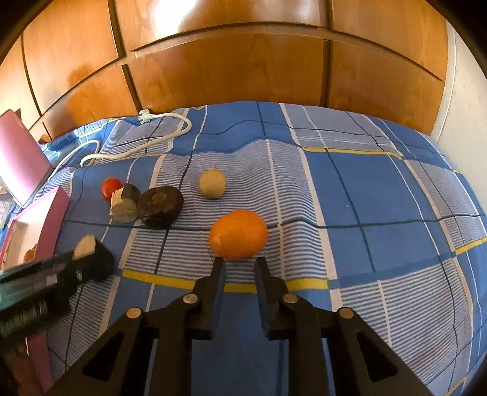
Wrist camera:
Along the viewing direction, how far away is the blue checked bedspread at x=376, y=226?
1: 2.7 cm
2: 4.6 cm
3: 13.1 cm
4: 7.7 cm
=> 3
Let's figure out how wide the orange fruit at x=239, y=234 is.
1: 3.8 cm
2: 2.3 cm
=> 1
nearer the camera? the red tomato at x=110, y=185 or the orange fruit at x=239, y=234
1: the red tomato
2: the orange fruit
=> 2
